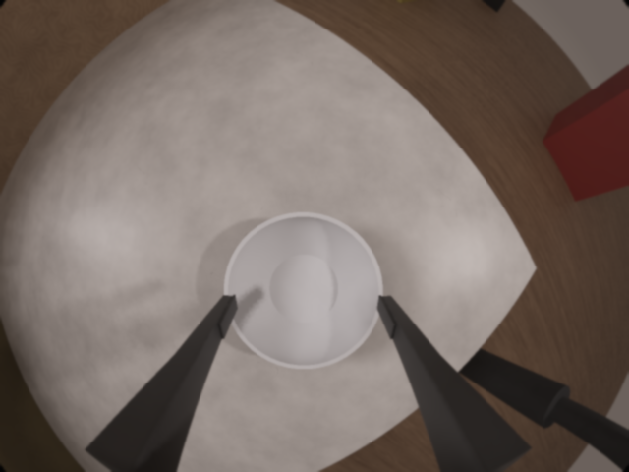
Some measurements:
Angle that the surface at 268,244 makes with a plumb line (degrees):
43°
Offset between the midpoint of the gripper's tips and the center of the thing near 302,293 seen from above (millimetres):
4 millimetres
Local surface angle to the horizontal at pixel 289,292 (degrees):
0°
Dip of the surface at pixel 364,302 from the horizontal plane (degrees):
52°
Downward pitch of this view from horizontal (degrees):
84°
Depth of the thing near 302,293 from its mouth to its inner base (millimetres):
36 millimetres
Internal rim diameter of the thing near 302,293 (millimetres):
124 millimetres
